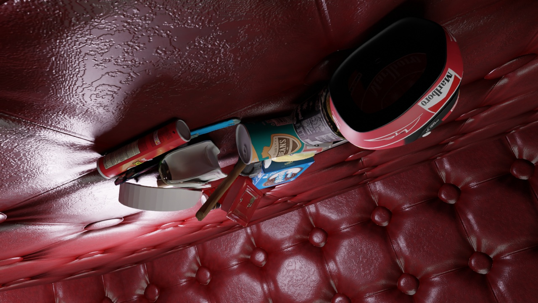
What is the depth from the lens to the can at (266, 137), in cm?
94.9
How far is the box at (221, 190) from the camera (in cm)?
116.6
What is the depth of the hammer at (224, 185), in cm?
94.1
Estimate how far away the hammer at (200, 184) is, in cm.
119.0
